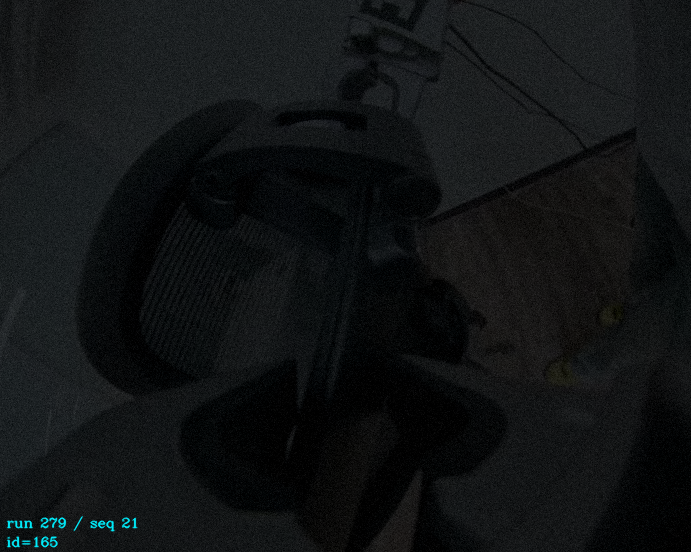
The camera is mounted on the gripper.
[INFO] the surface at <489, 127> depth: 0.748 m.
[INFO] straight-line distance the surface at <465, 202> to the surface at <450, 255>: 0.355 m.
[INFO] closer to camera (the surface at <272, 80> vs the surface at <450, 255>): The surface at <272, 80>.
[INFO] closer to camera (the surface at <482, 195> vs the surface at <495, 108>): The surface at <495, 108>.
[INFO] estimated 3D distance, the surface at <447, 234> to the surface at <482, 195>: 0.330 m.
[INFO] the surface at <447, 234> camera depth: 1.212 m.
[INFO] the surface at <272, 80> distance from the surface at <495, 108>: 1.062 m.
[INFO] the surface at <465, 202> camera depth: 1.139 m.
